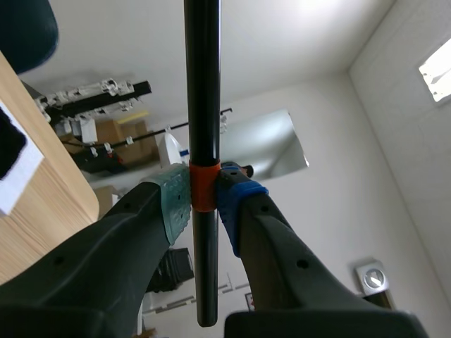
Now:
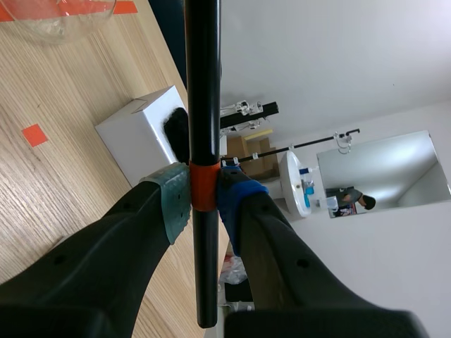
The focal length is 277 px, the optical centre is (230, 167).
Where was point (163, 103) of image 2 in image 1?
out of view
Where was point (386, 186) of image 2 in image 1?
[259, 161]
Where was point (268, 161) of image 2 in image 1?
[146, 145]
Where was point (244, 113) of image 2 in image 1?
[112, 93]
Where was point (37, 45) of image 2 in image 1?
out of view
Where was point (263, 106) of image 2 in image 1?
[134, 86]
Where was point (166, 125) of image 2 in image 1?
out of view
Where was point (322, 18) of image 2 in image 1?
out of view
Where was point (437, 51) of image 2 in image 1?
[290, 38]
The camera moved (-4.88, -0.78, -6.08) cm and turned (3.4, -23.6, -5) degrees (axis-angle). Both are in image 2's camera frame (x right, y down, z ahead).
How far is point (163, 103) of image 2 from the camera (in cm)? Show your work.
Match in image 1: out of view, so can't triangulate
Estimated depth ≈ 36.9 cm
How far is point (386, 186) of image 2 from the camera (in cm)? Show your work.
Match in image 1: (259, 161)
Lens distortion: small
Without the rotation = (259, 161) rotated by (-3.4, 23.6, 5) degrees = (387, 186)
Shift in x = 387 - 386 = 1 px, too small to triangulate
Estimated depth ≈ 244.9 cm
